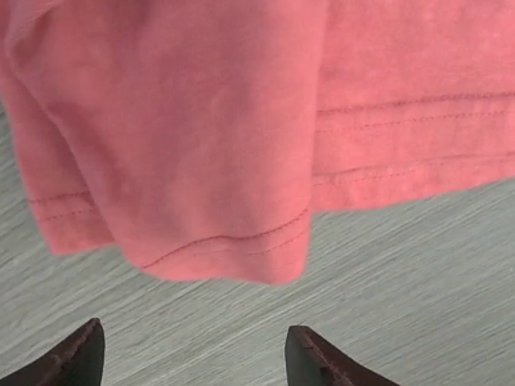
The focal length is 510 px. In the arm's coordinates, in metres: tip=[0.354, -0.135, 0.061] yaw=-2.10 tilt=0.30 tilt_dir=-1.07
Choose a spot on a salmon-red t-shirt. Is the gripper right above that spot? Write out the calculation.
Salmon-red t-shirt: at (198, 104)
Where the gripper would land: (185, 272)
Error right in the image: about 0.005 m
Error up in the image: about 0.059 m
Image right, in the arm's axes = (cos(yaw), sin(yaw)) = (cos(-2.10), sin(-2.10)) = (-0.505, -0.863)
Image up, in the arm's axes = (-sin(yaw), cos(yaw)) = (0.863, -0.505)
Move = error right * image right + error up * image up = 0.005 * (-0.505, -0.863) + 0.059 * (0.863, -0.505) = (0.048, -0.034) m
New position = tip + move = (0.354, -0.135) + (0.048, -0.034) = (0.402, -0.169) m
Length of the move = sqrt(0.048^2 + (-0.034)^2) = 0.059 m
Lined up (within 0.02 m)? 0.059 >= 0.02, so no
